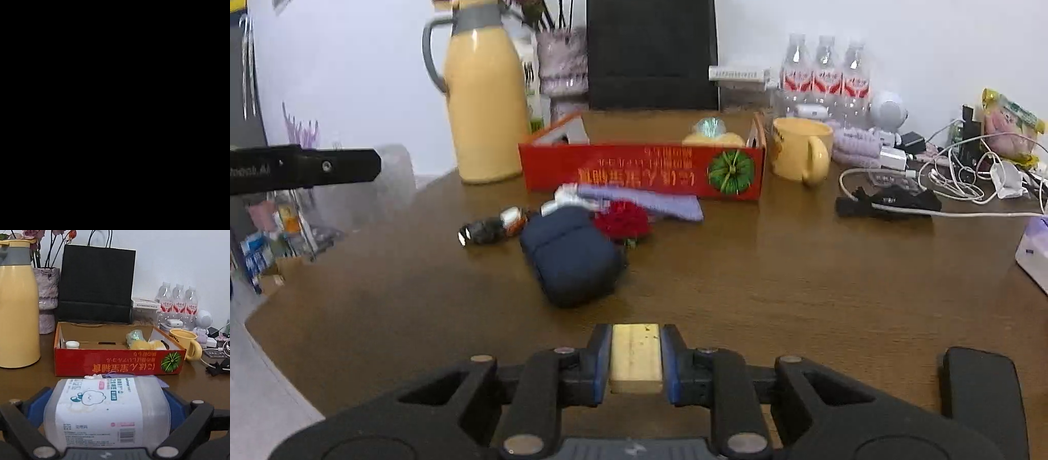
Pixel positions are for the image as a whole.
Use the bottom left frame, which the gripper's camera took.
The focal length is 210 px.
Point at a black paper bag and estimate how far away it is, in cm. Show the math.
Position in the image: (96, 284)
Endpoints: (61, 272), (133, 275)
Apparent size = √((133 - 61)² + (275 - 272)²) = 72 px
Actual size ≈ 24.9 cm
Distance = focal length · actual size / apparent size = 210 · 24.9 / 72 = 72.6 cm
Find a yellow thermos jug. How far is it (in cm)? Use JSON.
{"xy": [12, 310], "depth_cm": 43.8}
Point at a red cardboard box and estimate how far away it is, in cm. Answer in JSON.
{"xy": [120, 361], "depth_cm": 48.2}
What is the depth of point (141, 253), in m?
0.775
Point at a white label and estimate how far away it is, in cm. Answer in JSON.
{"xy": [106, 411], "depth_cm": 11.6}
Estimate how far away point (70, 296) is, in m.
0.705
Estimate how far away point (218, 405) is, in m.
0.405
